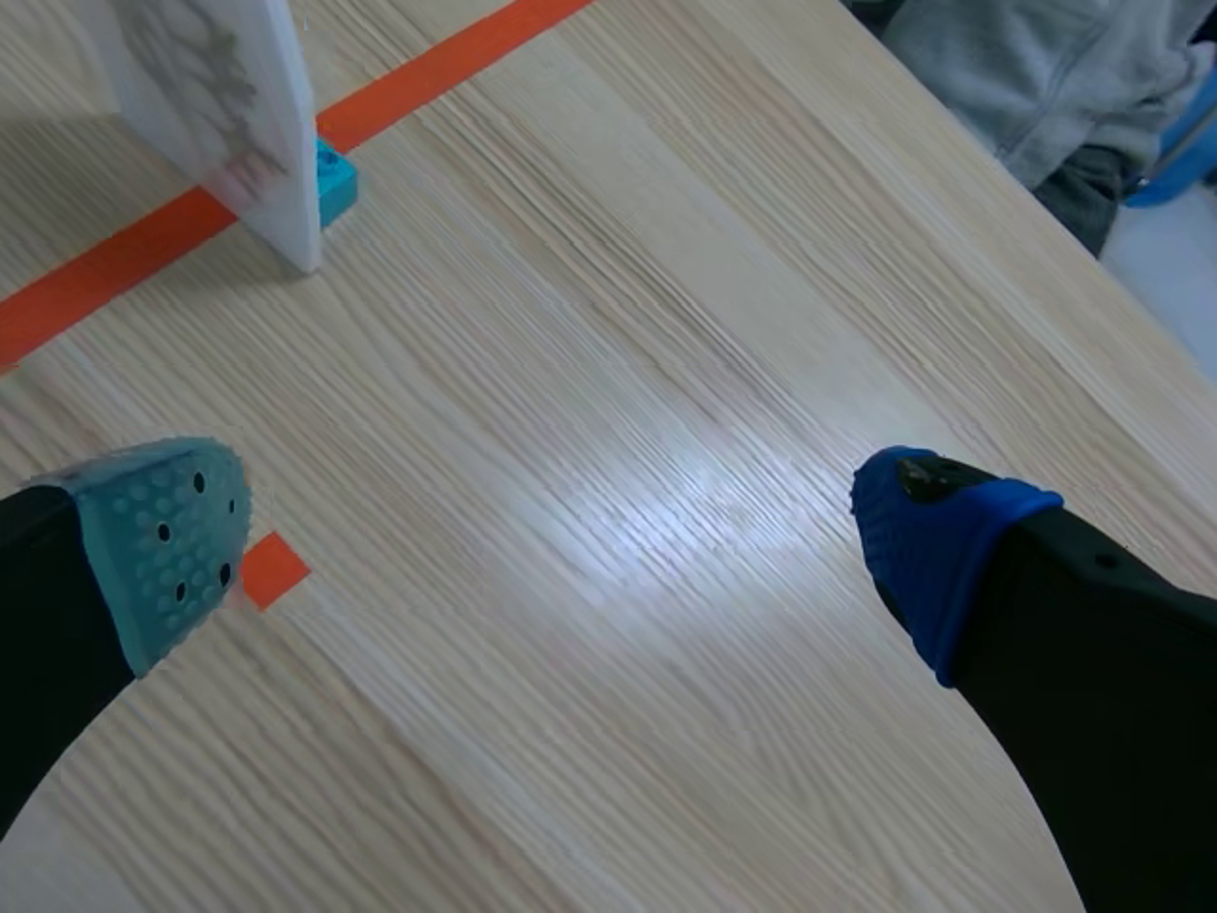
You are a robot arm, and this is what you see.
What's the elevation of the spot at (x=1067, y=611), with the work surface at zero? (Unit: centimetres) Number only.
20.6
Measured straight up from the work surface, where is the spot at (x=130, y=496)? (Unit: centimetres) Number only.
16.9
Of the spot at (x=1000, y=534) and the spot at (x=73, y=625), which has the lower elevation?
spot at (x=73, y=625)
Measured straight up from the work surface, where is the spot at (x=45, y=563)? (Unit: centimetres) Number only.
17.5
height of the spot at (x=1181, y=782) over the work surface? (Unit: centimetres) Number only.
21.5
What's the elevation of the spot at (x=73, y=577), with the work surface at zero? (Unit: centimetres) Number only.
17.2
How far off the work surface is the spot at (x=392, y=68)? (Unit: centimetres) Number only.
0.0
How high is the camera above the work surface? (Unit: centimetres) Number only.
26.7
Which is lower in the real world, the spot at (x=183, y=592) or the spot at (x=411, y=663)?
spot at (x=411, y=663)
